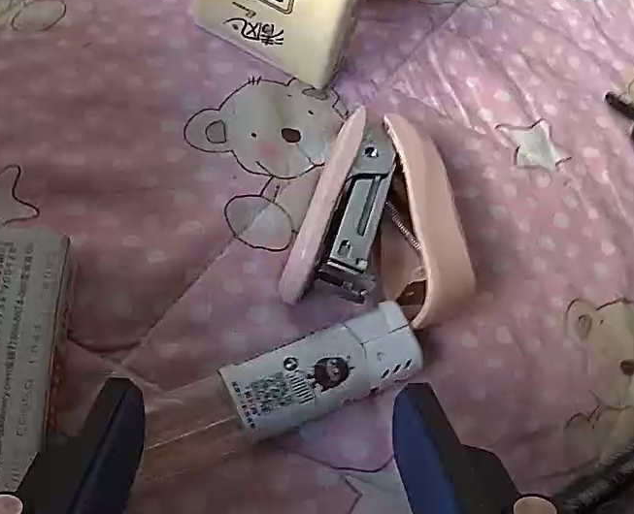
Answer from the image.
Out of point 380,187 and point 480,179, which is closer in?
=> point 380,187
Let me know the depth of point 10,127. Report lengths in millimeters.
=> ~157mm
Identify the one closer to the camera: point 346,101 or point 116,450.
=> point 116,450
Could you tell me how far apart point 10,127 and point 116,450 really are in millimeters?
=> ~108mm
